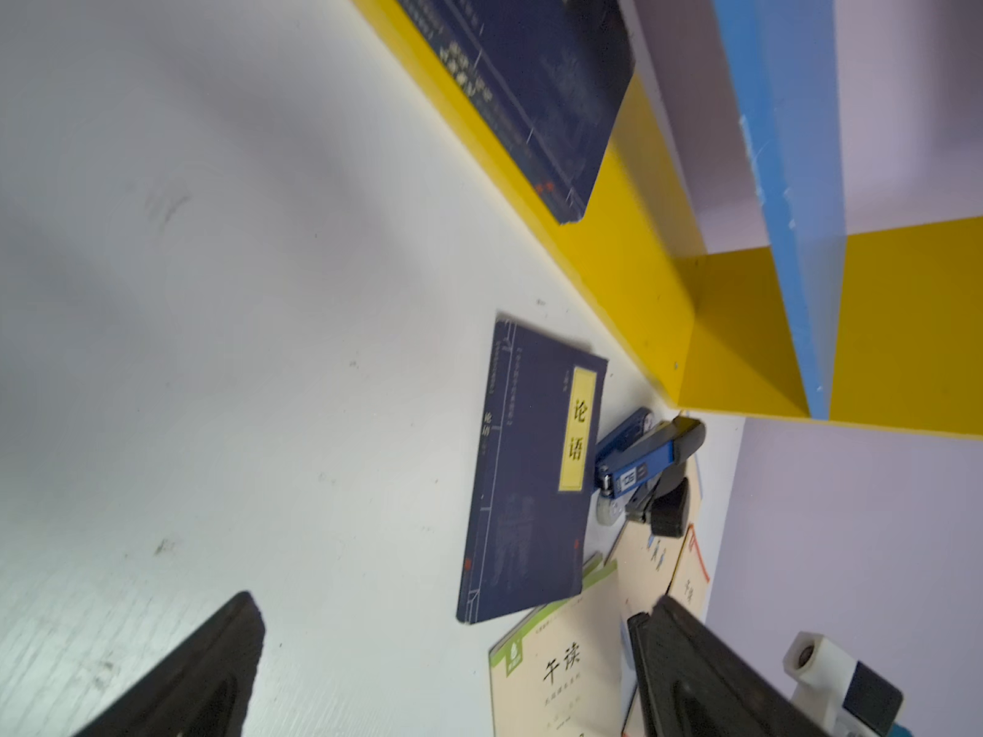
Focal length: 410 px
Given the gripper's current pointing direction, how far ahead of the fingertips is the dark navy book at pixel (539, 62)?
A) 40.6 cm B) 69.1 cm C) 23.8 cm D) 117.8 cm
C
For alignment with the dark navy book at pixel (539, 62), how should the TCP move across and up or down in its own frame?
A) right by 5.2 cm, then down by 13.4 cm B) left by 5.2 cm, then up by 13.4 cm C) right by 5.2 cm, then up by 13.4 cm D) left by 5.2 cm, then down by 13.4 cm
C
